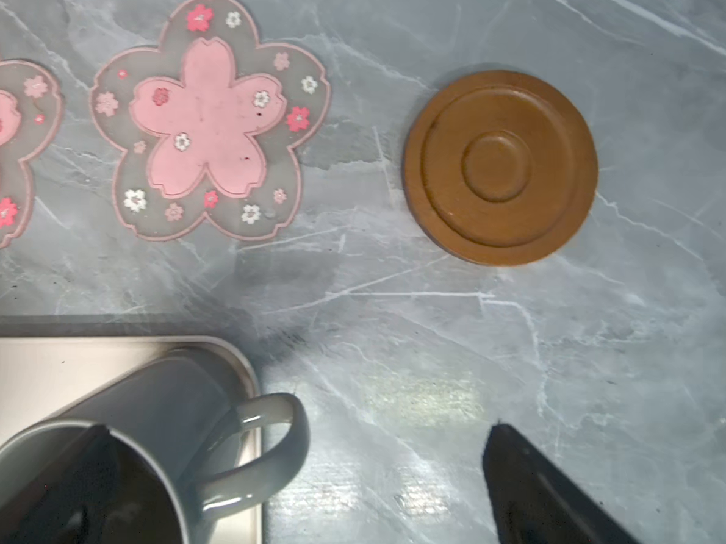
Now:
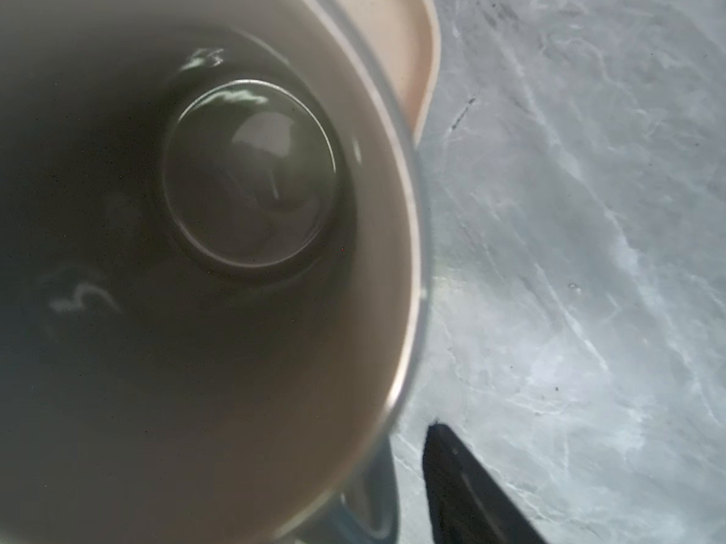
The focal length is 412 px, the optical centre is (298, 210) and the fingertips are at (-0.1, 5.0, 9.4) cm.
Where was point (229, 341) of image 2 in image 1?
out of view
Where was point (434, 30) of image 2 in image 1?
[249, 371]
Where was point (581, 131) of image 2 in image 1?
[364, 394]
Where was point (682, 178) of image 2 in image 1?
[435, 406]
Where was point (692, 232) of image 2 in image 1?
[456, 439]
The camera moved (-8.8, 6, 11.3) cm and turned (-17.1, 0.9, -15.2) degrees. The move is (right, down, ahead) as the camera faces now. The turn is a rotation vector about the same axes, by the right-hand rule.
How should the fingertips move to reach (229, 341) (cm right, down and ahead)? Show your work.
Same point in image 1: out of view, so can't triangulate
Depth by eye ≈ 11.7 cm
Right of the camera ≈ -2.0 cm
Down from the camera ≈ 3.5 cm
From the fingertips = (right, down, depth) − fingertips = (-2.0, 3.5, 11.7) − (-0.1, 5.0, 9.4) = (-1.9, -1.5, 2.3) cm
Would closing now pinch that exact spot? no
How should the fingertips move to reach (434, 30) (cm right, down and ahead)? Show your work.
Same point in image 1: (249, 371)
Lens distortion: small
With the camera's turn undone = (249, 371) rotated by (17.1, -0.9, 15.2) degrees = (223, 224)
Disparity in x = 223 − 434 = -211 px
Pixels from centre = 223 − 298 = -75 px
Depth = (focal length × move right − pixels from centre × move ahead) ÷ disparity = (412 × (-8.8) − (-75) × 11.3) ÷ (-211) = (-3625.6 − (-847.5)) ÷ (-211) = -2778.1 ÷ (-211) = 13.2 cm
Right of the camera ≈ 4.4 cm
Down from the camera ≈ -5.4 cm
From the fingertips = (right, down, depth) − fingertips = (4.4, -5.4, 13.2) − (-0.1, 5.0, 9.4) = (4.5, -10.4, 3.8) cm
Would closing now pinch that exact spot? no
